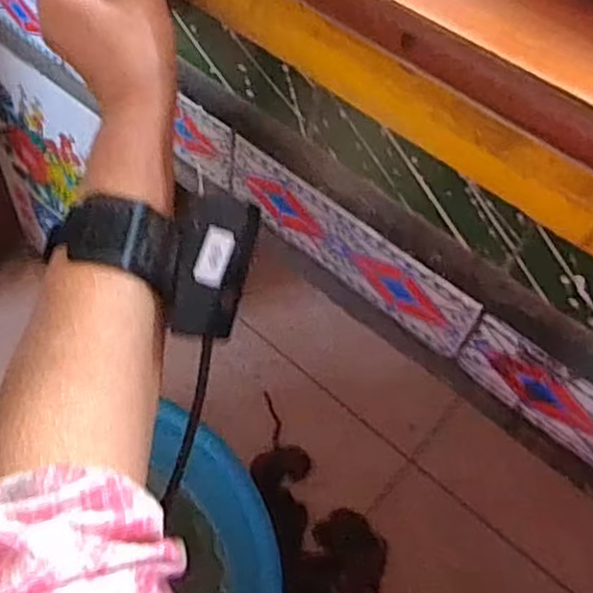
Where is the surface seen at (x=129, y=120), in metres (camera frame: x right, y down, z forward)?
(-0.085, -0.090, 0.349)

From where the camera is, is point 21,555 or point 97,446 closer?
point 21,555

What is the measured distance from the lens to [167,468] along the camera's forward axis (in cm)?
77.0

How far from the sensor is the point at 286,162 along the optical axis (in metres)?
0.475

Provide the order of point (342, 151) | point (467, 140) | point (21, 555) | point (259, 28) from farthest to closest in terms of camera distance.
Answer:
point (342, 151), point (259, 28), point (467, 140), point (21, 555)

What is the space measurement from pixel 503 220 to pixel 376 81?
0.353 feet

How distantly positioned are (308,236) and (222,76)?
0.128m

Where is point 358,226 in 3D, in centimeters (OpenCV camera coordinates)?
(3.8, -4.7, 46.3)

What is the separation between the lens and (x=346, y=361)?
37.27 inches

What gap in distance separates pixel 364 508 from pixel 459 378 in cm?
41.7

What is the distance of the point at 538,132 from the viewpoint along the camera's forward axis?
319mm

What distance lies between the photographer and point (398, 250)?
1.489 feet

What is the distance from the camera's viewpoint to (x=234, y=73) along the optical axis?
47.1 cm

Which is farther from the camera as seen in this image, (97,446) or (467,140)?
(467,140)

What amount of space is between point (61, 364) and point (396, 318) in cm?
25.8

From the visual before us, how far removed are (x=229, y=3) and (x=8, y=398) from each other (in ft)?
0.822

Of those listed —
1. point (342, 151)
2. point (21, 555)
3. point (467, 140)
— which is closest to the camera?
point (21, 555)

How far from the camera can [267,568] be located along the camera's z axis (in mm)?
699

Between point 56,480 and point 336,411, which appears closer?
point 56,480

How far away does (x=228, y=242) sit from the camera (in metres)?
0.337

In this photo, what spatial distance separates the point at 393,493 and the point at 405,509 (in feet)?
0.070

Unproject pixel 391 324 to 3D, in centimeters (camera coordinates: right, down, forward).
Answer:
(6.5, 1.7, 51.2)

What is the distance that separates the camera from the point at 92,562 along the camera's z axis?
26.2 centimetres
